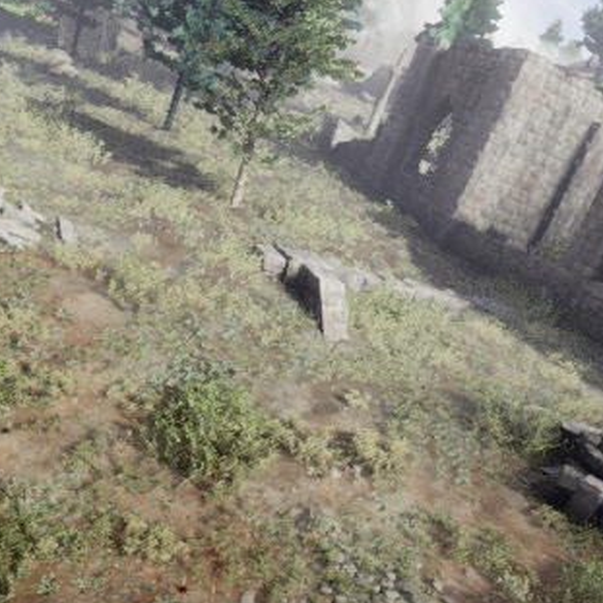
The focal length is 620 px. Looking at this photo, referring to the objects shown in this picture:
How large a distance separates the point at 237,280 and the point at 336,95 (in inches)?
1930

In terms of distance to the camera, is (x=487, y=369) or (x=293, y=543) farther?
(x=487, y=369)

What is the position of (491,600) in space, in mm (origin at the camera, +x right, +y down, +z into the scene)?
(2422, 3850, 7709)

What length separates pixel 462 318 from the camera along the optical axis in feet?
57.3

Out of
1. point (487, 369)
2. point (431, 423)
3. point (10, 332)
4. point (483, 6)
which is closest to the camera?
point (10, 332)

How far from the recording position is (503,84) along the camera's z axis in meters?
23.8

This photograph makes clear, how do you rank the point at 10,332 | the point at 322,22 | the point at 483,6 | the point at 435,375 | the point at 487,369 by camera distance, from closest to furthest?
the point at 10,332 → the point at 435,375 → the point at 487,369 → the point at 322,22 → the point at 483,6

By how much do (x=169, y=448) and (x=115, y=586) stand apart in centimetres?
236

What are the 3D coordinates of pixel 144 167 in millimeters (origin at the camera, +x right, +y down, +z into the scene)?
(-5141, -4171, 20463)

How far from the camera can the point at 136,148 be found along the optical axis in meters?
22.2

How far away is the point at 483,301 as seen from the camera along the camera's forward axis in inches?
777

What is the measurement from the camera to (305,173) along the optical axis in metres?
26.0

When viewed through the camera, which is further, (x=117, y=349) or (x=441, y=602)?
(x=117, y=349)

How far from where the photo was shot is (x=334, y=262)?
658 inches

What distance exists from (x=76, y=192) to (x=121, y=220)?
2321 mm

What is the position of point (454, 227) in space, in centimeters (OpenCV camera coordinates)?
(568, -258, 2478)

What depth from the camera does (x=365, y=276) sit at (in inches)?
662

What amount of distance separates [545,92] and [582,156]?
11.2ft

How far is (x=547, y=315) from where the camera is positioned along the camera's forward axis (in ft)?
61.6

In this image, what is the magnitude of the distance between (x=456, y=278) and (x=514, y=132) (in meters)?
6.43

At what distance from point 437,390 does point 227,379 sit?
4.65 m

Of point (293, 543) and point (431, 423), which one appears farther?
point (431, 423)

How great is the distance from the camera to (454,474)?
10325mm
